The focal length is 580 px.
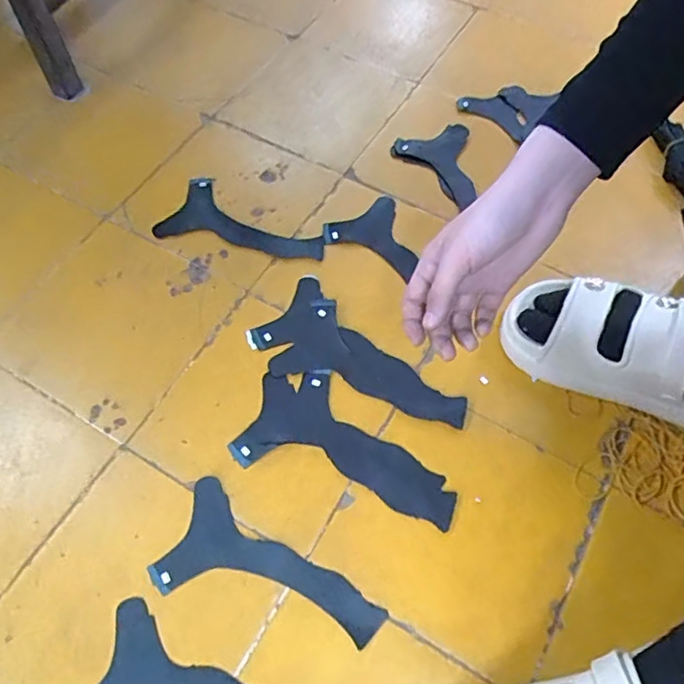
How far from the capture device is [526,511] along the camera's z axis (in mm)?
509

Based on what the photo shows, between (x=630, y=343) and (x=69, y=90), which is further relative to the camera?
(x=69, y=90)

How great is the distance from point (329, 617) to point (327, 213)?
0.423 m

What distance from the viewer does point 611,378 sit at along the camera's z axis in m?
0.515

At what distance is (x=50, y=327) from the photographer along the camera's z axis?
582mm

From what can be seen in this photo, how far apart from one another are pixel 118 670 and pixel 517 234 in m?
0.444

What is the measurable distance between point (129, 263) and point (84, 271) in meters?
0.046

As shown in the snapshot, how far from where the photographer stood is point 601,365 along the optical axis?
51.4 centimetres

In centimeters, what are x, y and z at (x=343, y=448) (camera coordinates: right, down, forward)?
(0.1, 9.8, 53.2)

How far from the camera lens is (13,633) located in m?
0.462

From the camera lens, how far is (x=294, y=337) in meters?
0.588

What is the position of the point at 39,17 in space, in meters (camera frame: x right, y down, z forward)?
(-0.369, -0.396, 0.702)

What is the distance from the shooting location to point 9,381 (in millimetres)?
560

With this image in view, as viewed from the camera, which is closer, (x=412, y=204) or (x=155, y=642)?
(x=155, y=642)

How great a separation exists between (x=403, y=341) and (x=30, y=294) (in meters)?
0.390

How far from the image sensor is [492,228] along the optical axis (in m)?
0.391

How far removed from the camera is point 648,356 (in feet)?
1.607

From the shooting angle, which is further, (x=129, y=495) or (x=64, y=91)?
(x=64, y=91)

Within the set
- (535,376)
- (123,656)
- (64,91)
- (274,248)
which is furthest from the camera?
(64,91)

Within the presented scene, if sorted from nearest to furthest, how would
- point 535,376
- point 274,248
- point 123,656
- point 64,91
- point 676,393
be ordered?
1. point 123,656
2. point 676,393
3. point 535,376
4. point 274,248
5. point 64,91

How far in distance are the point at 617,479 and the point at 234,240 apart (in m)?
0.458

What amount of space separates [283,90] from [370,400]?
0.454 metres

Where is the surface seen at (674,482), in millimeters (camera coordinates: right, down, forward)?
(299, 127, 519)
